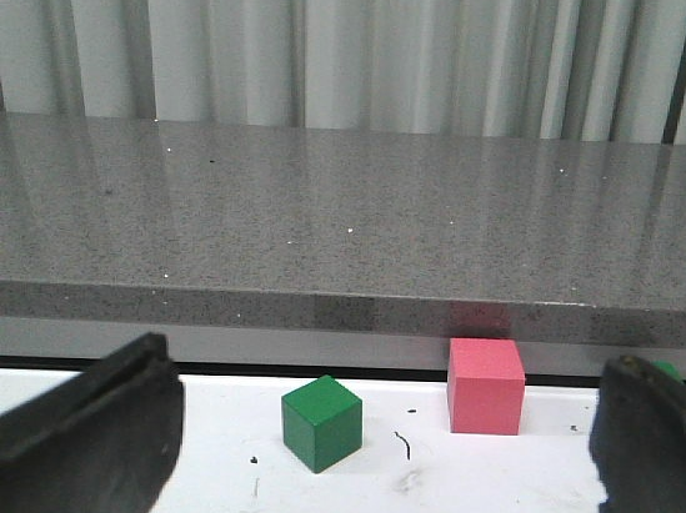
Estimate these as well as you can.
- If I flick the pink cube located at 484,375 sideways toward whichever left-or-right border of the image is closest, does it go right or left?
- Right.
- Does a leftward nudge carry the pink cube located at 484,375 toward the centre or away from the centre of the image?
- Toward the centre.
